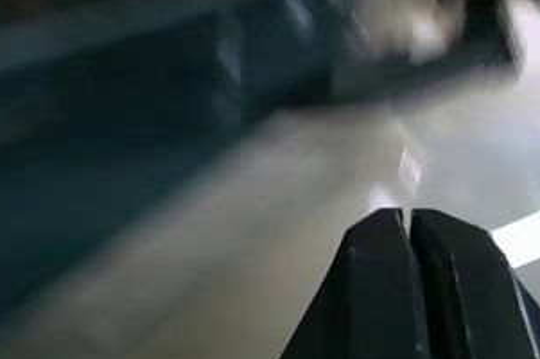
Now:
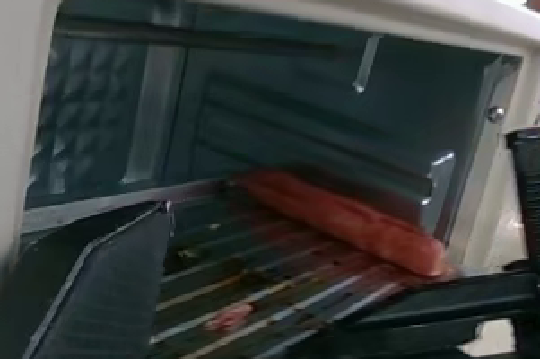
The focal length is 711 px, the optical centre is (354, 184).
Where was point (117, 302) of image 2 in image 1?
on the gripper
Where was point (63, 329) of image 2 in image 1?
on the gripper
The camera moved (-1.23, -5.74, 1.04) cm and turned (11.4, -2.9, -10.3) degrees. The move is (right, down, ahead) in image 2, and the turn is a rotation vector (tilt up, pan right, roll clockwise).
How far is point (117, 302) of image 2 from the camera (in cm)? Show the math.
Same point in image 1: it moves with the camera, so can't triangulate
Depth by eye ≈ 8.2 cm
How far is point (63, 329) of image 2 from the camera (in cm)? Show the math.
Same point in image 1: it moves with the camera, so can't triangulate
Depth by eye ≈ 6.9 cm
